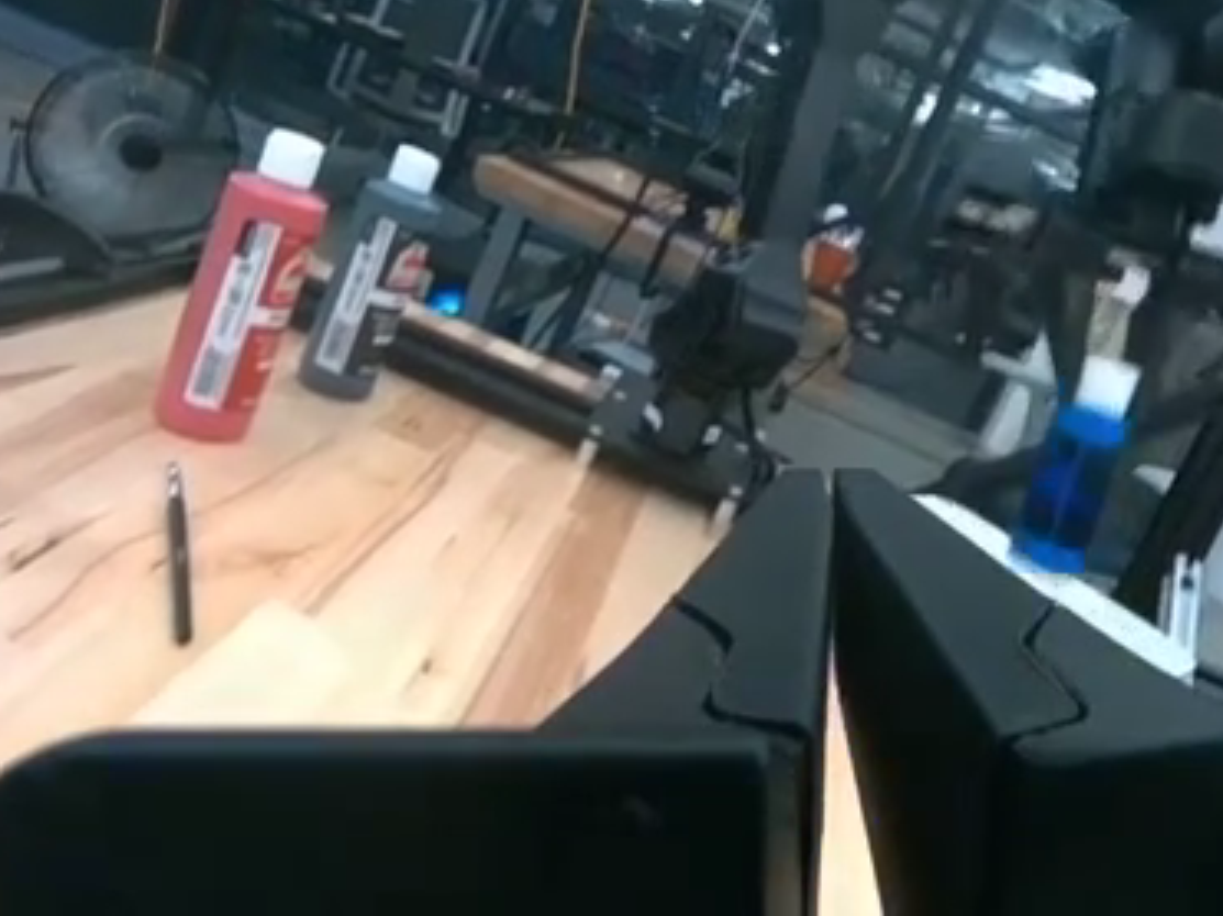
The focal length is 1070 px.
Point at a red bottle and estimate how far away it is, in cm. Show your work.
Position in the image: (268, 219)
Edge pixels: (194, 435), (299, 133)
Apparent span = sqrt((299 - 194)^2 + (435 - 133)^2) = 320 px
Physical span ≈ 16.6 cm
Distance = focal length * physical span / apparent span = 1070 * 16.6 / 320 = 55.5 cm
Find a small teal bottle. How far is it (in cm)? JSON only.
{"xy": [1082, 449], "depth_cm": 51.4}
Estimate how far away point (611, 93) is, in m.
3.932
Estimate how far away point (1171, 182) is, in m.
0.498
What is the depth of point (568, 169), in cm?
228.0
